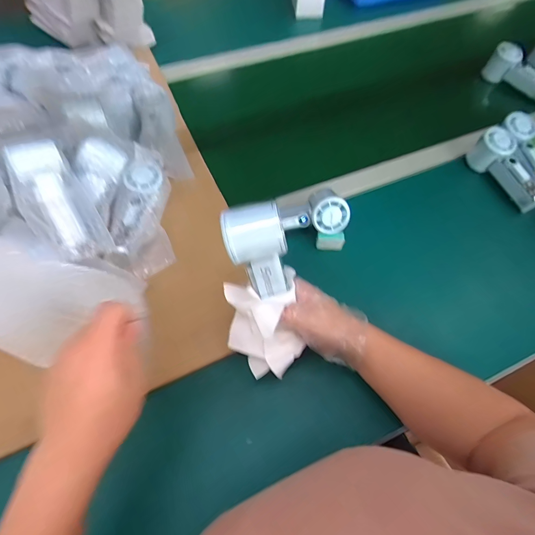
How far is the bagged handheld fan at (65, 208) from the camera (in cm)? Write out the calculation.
Edge pixels: (18, 144), (87, 259)
Real size ≈ 17.7 cm
Apparent size = √((87 − 18)² + (259 − 144)²) = 134 px
Focal length ≈ 320 px
Depth = focal length × real size ÷ apparent size = 320 × 17.7 ÷ 134 = 42.3 cm
